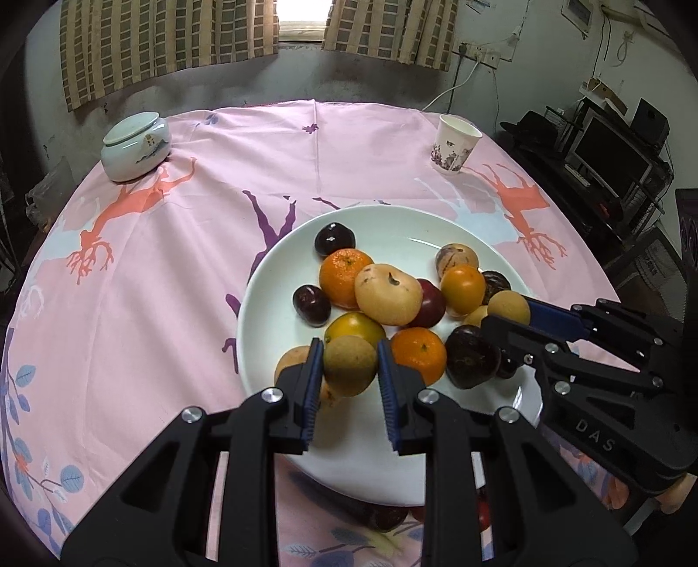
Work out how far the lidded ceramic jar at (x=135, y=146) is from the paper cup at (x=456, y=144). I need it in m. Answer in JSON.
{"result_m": 0.486}
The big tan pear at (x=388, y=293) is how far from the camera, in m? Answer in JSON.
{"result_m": 0.165}
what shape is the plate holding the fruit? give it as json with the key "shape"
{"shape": "round"}
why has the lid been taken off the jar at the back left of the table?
it hasn't been taken off, the lid is on the jar.
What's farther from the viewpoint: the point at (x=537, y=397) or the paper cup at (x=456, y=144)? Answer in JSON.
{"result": "paper cup at (x=456, y=144)"}
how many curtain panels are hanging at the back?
two panels
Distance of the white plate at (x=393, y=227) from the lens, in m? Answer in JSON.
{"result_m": 0.260}
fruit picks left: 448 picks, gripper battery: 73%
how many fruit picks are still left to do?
there are 448 picks left.
